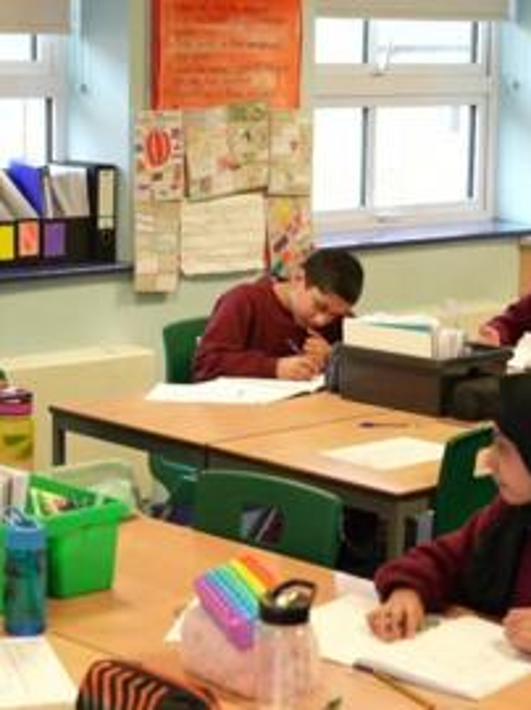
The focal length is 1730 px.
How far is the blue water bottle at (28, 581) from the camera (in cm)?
267.0
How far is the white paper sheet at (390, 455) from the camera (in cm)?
410.9
